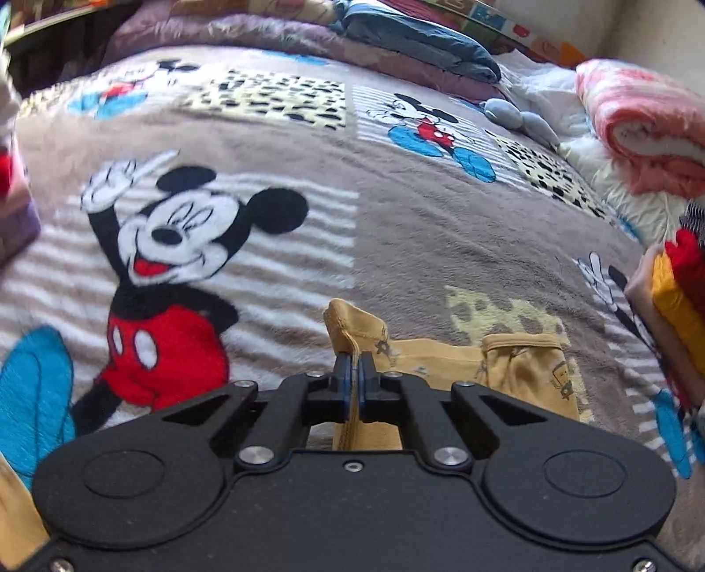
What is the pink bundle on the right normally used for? Keeping warm in bed
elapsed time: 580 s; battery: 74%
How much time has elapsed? The elapsed time is 580 s.
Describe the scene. A black gripper is positioned over a bed covered with a grey-brown cartoon-print blanket, with a yellow garment at its jaws. Folded bedding lies at the far end, and a pink bundle and colorful clothes are piled on the right.
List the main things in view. Cartoon-print blanket, yellow garment, folded bedding, pink bundle, piled clothes, black gripper
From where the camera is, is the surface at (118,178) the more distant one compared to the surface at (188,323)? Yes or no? yes
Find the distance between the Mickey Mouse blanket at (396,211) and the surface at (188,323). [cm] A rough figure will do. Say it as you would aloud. twenty-three centimetres
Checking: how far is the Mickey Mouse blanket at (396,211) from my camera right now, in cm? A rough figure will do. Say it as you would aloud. thirty-three centimetres
